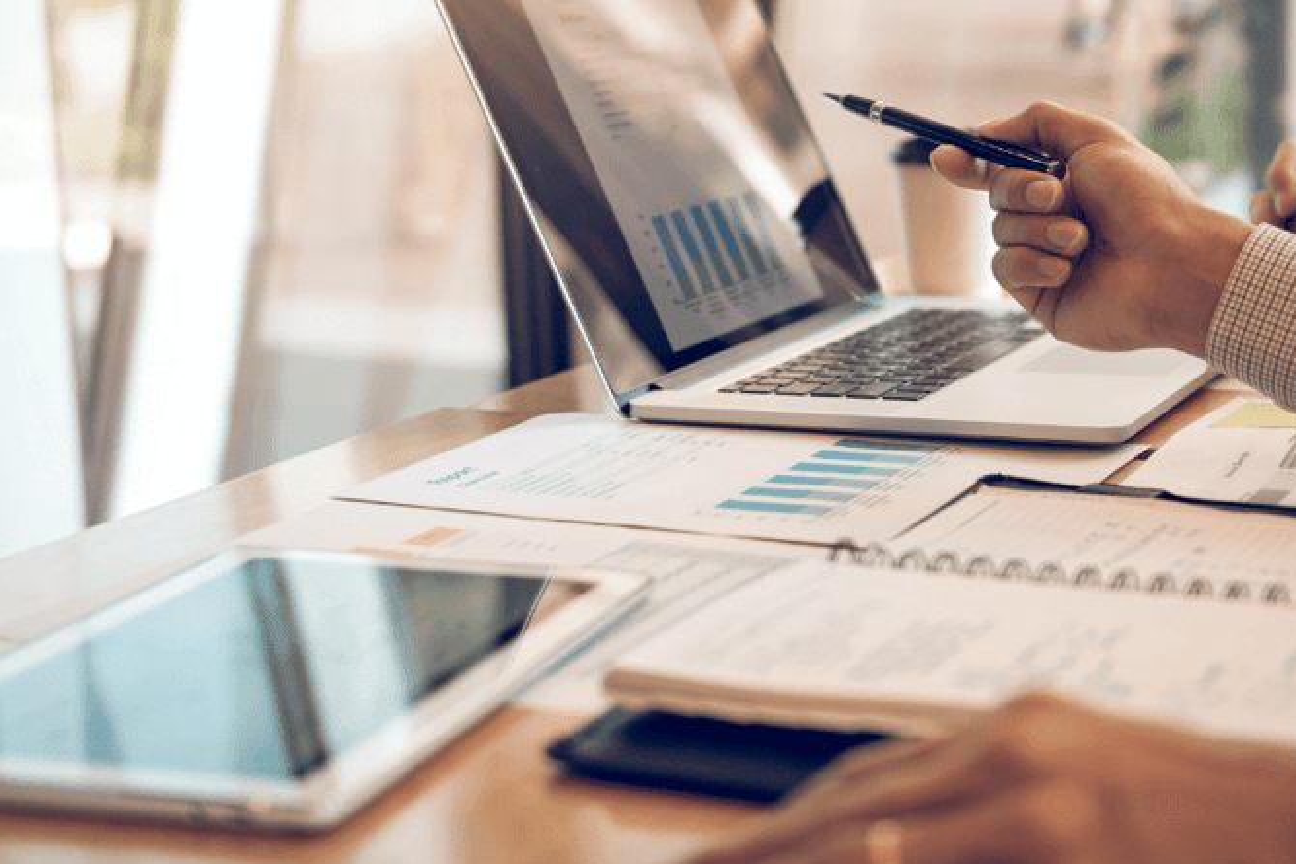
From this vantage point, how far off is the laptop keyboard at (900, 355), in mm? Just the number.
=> 841
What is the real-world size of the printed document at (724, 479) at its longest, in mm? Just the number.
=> 287
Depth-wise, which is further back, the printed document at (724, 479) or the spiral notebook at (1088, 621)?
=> printed document
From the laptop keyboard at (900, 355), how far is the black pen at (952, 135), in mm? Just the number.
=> 129
